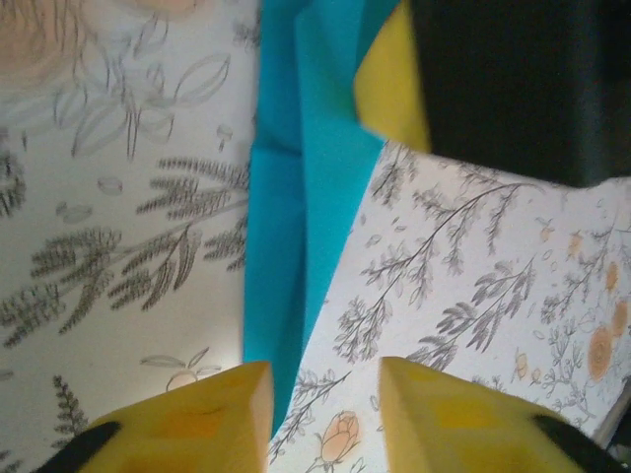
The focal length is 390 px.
How far would I have to move to get from pixel (293, 252) to pixel (194, 166) in a straight line?
[1] 2.7 cm
[2] 4.1 cm
[3] 6.1 cm
[4] 1.8 cm
Answer:
2
Estimate the camera's range to pixel (24, 272).
[1] 2.1 cm
[2] 8.8 cm
[3] 4.3 cm
Answer:
2
Tell me the distance between the camera and pixel (108, 245).
[1] 9.7 cm
[2] 4.7 cm
[3] 14.0 cm
[4] 6.8 cm
Answer:
1
